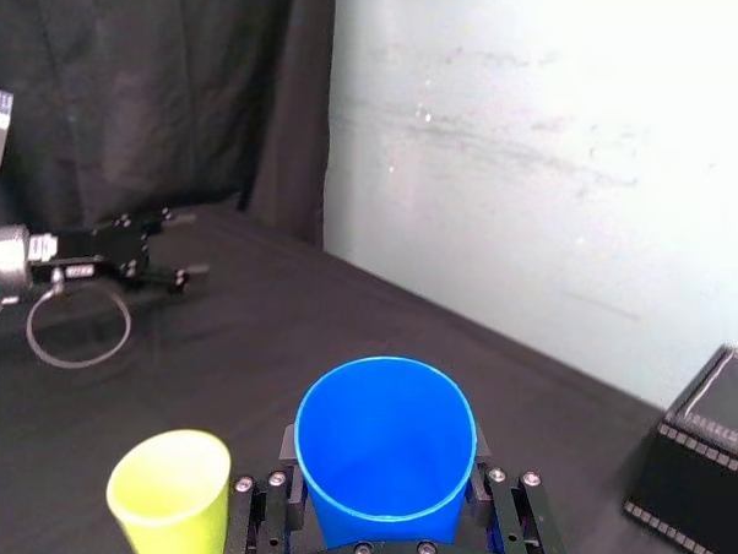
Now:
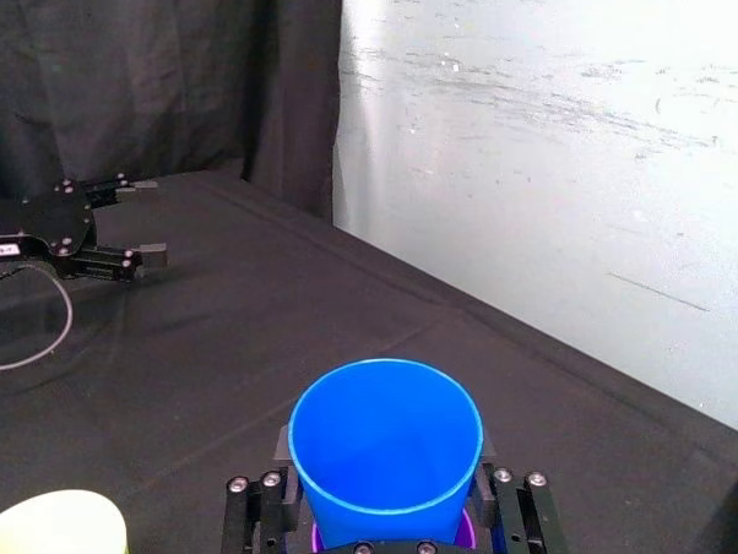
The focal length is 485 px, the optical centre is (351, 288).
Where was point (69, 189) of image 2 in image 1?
[127, 222]
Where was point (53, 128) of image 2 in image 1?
[75, 166]
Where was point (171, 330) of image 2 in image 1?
[201, 338]
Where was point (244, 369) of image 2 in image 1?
[267, 367]
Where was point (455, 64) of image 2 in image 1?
[427, 114]
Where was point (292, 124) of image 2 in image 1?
[285, 163]
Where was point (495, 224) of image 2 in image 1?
[465, 250]
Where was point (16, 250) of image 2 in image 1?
[91, 271]
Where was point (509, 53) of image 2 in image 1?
[472, 107]
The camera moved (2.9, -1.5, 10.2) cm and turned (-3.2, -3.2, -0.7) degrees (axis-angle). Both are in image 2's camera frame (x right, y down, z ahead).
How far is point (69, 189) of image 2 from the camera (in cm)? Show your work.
In image 1: (127, 222)
Lens distortion: small
With the camera's turn undone = (127, 222) rotated by (3.2, 3.2, 0.7) degrees = (158, 194)
Disparity in x = 158 - 69 = 89 px
Pixels from centre = 158 - 351 = -193 px
Depth = (focal length * move right - pixels from centre * move ahead) / disparity = (485 * 2.9 - (-193) * 10.2) / 89 = (1406.5 - (-1968.6)) / 89 = 3375.1 / 89 = 37.9 cm
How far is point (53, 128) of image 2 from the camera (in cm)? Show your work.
In image 1: (75, 166)
Lens distortion: small
With the camera's turn undone = (75, 166) rotated by (3.2, 3.2, 0.7) degrees = (107, 138)
Disparity in x = 107 - 53 = 54 px
Pixels from centre = 107 - 351 = -244 px
Depth = (focal length * move right - pixels from centre * move ahead) / disparity = (485 * 2.9 - (-244) * 10.2) / 54 = (1406.5 - (-2488.8)) / 54 = 3895.3 / 54 = 72.1 cm
